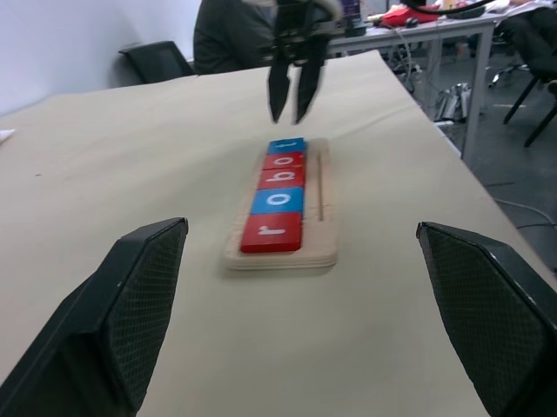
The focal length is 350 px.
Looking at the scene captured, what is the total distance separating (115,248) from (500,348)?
0.267 feet

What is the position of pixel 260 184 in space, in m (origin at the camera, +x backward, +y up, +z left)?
(-0.247, 0.019, 0.012)

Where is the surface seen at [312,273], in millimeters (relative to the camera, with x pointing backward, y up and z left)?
(-179, -33, -18)

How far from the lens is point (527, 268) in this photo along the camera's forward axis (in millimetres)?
67

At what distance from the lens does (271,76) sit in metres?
0.33

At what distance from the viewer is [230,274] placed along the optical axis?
18.8 cm

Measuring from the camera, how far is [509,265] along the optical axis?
6.8 cm

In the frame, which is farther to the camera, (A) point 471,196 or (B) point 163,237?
(A) point 471,196

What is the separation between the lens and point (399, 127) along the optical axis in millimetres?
337

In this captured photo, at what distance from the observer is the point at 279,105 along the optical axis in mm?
339

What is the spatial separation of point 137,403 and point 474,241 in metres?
0.08

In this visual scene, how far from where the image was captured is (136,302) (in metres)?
0.07

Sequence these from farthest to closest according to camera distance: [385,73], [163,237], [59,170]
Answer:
[385,73] > [59,170] > [163,237]

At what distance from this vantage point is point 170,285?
0.285ft

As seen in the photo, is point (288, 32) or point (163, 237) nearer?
point (163, 237)

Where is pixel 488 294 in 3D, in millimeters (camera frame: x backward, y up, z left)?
(-69, -17, -44)

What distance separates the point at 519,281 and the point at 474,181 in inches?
7.75

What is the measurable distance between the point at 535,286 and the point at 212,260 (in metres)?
0.17

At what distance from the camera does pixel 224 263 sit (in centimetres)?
19.8

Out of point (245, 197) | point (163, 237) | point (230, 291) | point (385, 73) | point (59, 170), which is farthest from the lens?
point (385, 73)

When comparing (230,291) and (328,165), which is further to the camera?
(328,165)

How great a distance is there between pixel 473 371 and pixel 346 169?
21.2cm

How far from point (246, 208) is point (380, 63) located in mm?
513
